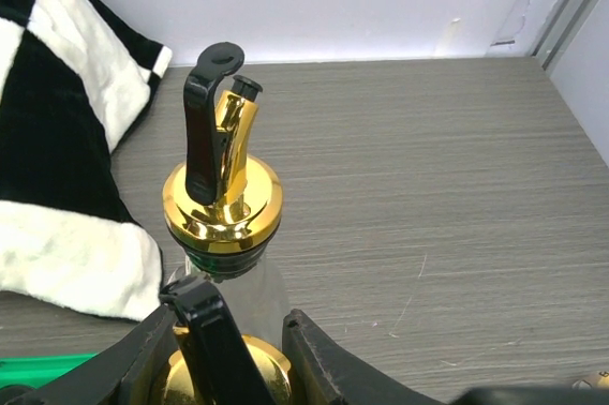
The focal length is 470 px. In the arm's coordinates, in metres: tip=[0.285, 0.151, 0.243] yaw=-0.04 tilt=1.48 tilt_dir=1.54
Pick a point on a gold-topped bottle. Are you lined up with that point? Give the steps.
Gold-topped bottle: at (221, 188)
Spot straight below the gripper: (227, 319)
Gap right in the image ≈ 0.002 m
Gap up in the image ≈ 0.011 m
Image right, in the arm's axes = (cos(yaw), sin(yaw)) = (cos(-0.04), sin(-0.04)) = (0.999, -0.040)
Image up, in the arm's axes = (-sin(yaw), cos(yaw)) = (0.040, 0.999)
Move = gap right × image right + gap up × image up = 0.002 × (0.999, -0.040) + 0.011 × (0.040, 0.999) = (0.002, 0.011) m
New position = tip + move = (0.285, 0.151) + (0.002, 0.011) = (0.287, 0.162) m
Length of the move = √(0.002² + 0.011²) = 0.011 m
Lined up (within 0.02 m)? 0.011 < 0.02, so yes
